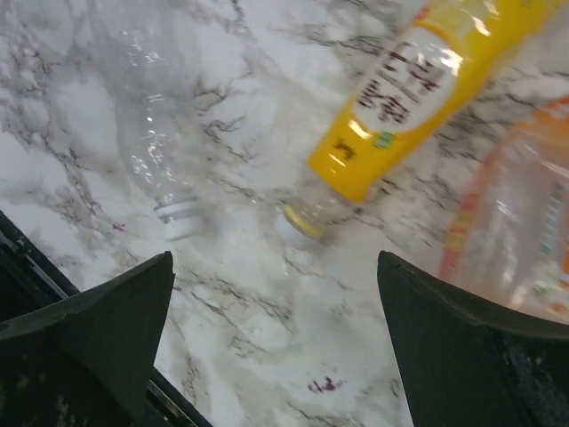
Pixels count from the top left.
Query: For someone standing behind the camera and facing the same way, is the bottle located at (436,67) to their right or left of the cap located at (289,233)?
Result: right
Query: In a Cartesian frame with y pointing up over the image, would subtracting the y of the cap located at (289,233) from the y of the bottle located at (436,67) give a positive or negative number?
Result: positive
